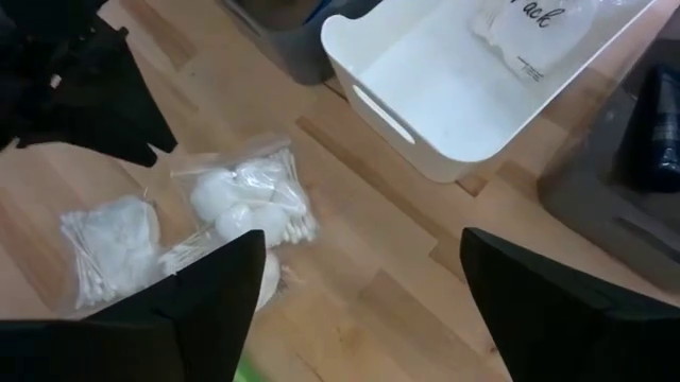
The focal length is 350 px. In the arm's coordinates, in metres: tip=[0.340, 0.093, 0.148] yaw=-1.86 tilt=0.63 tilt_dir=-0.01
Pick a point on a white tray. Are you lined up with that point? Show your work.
White tray: pixel (446, 106)
Going straight down, the gripper lands at: (393, 265)
Offset right in the picture ≈ 0.048 m
Offset up in the picture ≈ 0.127 m
Picture right, in the arm's axes = (cos(yaw), sin(yaw)) = (cos(-1.86), sin(-1.86)) = (-0.285, -0.958)
Picture up, in the arm's axes = (-sin(yaw), cos(yaw)) = (0.958, -0.285)
Move = offset right × picture right + offset up × picture up = 0.048 × (-0.285, -0.958) + 0.127 × (0.958, -0.285) = (0.108, -0.082) m
Target = tip + move = (0.340, 0.093) + (0.108, -0.082) = (0.448, 0.011) m
Distance to move = √(0.108² + (-0.082)²) = 0.136 m
Lined up (within 0.02 m)? 0.136 ≥ 0.02, so no
